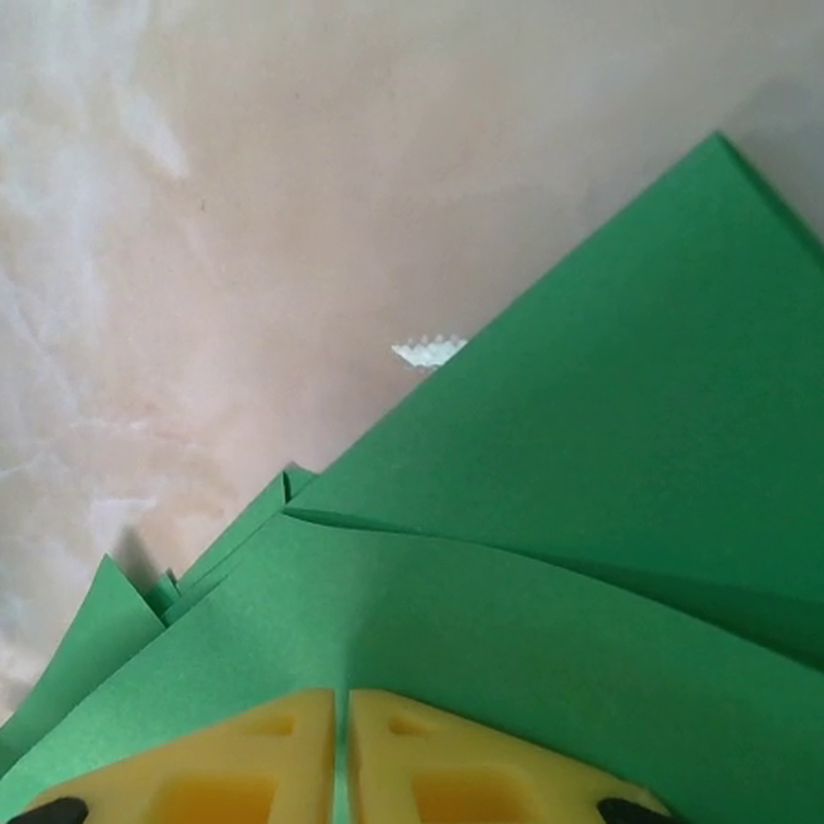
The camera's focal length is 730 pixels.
Relative to where the hand is now, is the green layers at (637, 552) left or right? -> right
wrist cam: the green layers at (637, 552) above or below the jaws' center line, how far -> up: 3.5 cm
